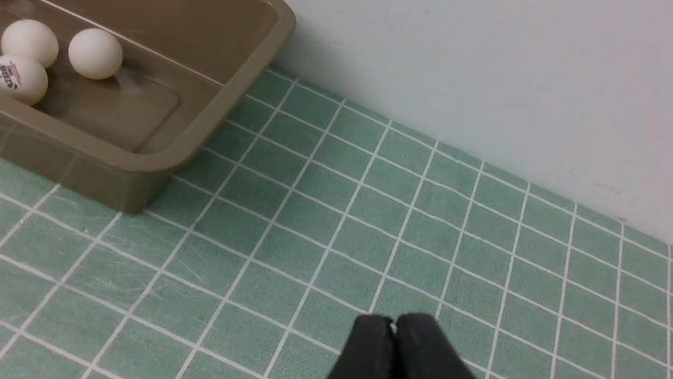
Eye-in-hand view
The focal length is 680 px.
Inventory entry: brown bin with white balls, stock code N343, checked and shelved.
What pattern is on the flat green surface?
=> It has a grid of pale crossing lines.
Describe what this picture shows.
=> A brown open container holding white balls sits on a green surface with a pale line grid, beside a plain light wall, with dark gripper tips at the bottom edge.
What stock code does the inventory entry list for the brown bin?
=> The stock code listed is N343.
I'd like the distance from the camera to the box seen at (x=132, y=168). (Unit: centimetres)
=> around 41.2 centimeters
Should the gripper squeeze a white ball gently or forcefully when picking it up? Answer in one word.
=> Gently
